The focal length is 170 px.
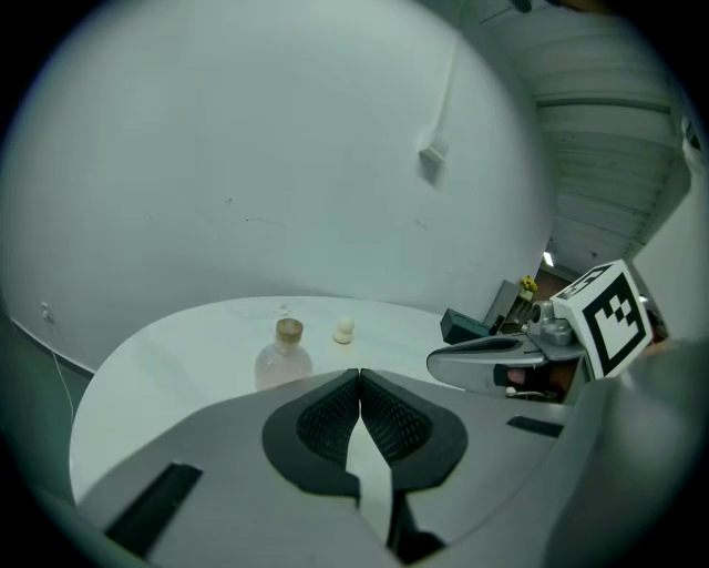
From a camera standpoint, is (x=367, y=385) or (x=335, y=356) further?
(x=335, y=356)

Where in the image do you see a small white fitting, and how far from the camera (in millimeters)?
(432,158), 446 millimeters

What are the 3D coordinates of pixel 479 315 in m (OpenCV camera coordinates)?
(0.852, 0.214, 1.007)

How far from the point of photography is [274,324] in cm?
32.5

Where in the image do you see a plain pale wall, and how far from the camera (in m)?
(278, 155), 0.337 m

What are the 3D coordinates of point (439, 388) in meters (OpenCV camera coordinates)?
(0.043, 0.055, 0.075)

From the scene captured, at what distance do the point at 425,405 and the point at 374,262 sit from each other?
51.2 cm

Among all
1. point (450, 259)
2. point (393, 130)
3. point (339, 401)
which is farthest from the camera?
point (450, 259)

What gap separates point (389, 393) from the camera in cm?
7.4

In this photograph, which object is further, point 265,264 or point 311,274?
point 311,274

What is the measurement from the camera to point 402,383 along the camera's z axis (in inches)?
3.35

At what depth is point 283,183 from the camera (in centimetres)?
37.0

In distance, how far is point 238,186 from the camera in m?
0.333

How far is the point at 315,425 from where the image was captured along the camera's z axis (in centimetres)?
6.2

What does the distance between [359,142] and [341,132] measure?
5.6 cm

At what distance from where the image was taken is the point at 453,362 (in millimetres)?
125

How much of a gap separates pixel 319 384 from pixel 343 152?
0.513 meters

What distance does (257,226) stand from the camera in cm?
39.0

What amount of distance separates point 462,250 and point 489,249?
25.0 cm
